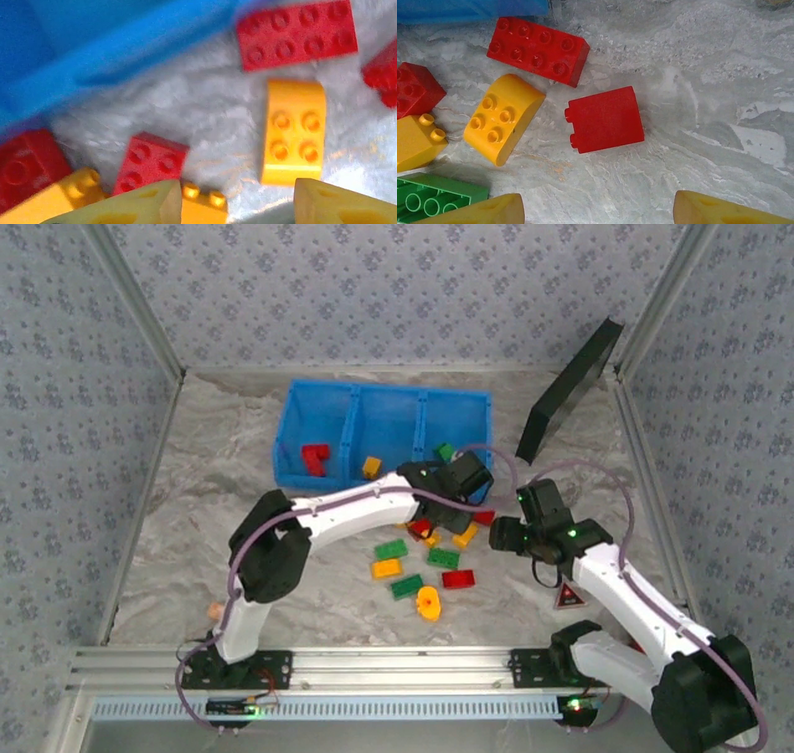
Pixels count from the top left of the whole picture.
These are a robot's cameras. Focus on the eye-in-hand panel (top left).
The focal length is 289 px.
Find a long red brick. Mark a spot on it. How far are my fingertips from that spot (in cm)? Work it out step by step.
Where the fingertips would meet: pixel (236, 195), depth: about 9.3 cm
Long red brick: pixel (297, 34), depth: about 15.5 cm
Forward = object depth - fingertip depth = 15.5 - 9.3 = 6.2 cm
Right of the fingertips: about 3.4 cm
Down from the fingertips: about -6.3 cm
Straight-line distance = sqrt(forward^2 + right^2 + down^2) = sqrt(6.2^2 + 3.4^2 + (-6.3)^2) = 9.5 cm
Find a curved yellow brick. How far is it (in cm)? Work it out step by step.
Location: (292, 131)
Opposite edges: (290, 186), (297, 81)
Apparent size = sqrt((297 - 290)^2 + (186 - 81)^2) = 105 px
Real size: about 5.9 cm
Distance from the camera = focal length * real size / apparent size = 289 * 5.9 / 105 = 16.2 cm
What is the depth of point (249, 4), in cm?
12.7
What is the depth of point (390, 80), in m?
0.15
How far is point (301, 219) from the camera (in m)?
0.08
